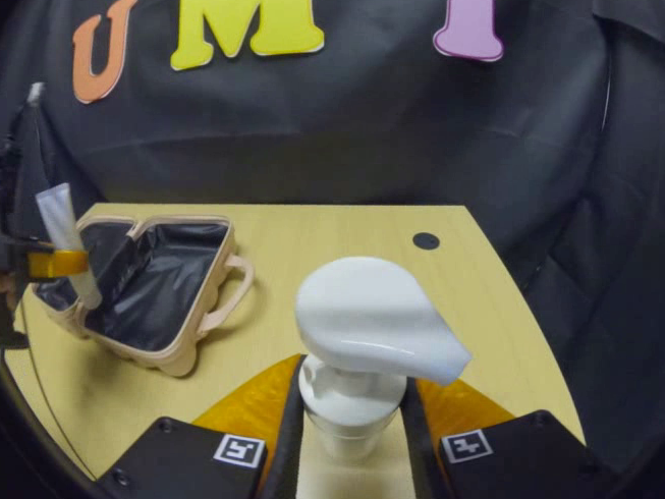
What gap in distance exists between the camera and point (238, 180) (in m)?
0.774

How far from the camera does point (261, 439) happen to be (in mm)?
80

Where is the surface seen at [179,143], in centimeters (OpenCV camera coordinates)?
(-37.3, -28.9, 71.5)

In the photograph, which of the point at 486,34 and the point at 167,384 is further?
the point at 486,34

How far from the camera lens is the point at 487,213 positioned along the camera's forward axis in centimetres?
82.2

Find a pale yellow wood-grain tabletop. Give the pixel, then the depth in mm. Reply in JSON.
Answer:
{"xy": [349, 245], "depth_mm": 659}

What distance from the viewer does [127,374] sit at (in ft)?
1.304

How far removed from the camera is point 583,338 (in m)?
0.776

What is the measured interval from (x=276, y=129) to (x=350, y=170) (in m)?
0.200

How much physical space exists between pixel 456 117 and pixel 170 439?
0.775 meters

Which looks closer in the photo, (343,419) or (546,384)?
(343,419)

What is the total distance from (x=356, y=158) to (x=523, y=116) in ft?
1.402

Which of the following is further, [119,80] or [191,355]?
[119,80]

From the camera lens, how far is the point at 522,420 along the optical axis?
0.232ft

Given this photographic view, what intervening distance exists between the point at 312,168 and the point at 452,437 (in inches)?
28.88

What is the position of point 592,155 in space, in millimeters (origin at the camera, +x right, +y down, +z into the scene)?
(735, -295, 703)

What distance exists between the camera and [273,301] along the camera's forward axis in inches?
20.83

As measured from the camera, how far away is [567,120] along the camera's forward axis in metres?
0.643
